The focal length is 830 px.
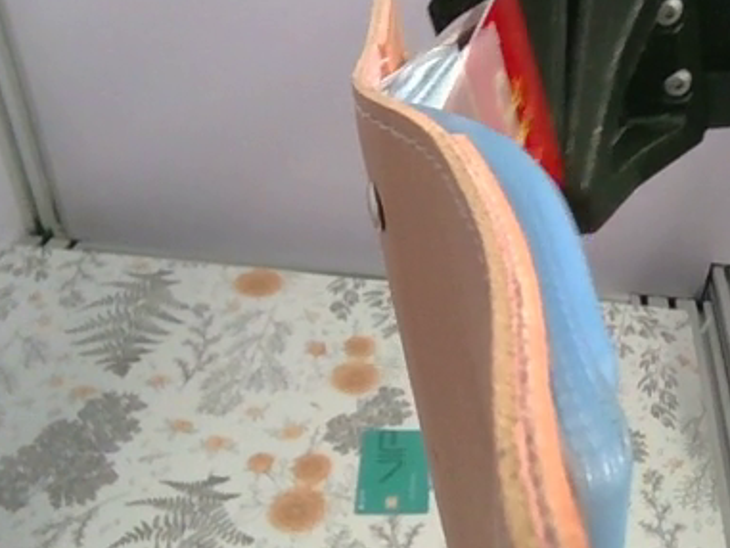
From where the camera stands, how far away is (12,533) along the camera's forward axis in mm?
625

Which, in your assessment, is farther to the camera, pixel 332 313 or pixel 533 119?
pixel 332 313

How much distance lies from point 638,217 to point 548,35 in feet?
2.262

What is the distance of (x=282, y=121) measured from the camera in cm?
87.2

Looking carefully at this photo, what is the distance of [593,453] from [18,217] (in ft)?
3.178

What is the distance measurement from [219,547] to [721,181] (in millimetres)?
573

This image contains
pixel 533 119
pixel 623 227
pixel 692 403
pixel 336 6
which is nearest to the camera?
pixel 533 119

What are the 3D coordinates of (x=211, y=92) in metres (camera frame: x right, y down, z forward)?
(-0.144, -0.177, 0.871)

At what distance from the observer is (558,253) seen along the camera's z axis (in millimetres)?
83

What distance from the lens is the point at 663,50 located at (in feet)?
0.678

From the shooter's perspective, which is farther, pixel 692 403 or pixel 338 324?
pixel 338 324

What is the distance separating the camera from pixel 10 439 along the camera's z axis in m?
0.700

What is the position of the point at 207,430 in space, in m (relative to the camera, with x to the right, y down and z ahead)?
(-0.120, 0.125, 0.697)

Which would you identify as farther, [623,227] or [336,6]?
[623,227]

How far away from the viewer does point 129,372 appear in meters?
0.757

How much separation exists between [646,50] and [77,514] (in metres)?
0.556

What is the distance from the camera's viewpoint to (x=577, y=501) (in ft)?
0.220

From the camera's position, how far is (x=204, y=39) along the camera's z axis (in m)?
0.842

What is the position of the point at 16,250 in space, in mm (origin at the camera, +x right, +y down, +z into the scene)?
(-338, -23, 919)

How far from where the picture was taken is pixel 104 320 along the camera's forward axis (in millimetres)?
819

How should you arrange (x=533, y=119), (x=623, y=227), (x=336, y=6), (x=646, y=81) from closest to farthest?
1. (x=533, y=119)
2. (x=646, y=81)
3. (x=336, y=6)
4. (x=623, y=227)

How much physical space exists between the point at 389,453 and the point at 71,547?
227 millimetres

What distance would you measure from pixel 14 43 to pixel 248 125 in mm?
224
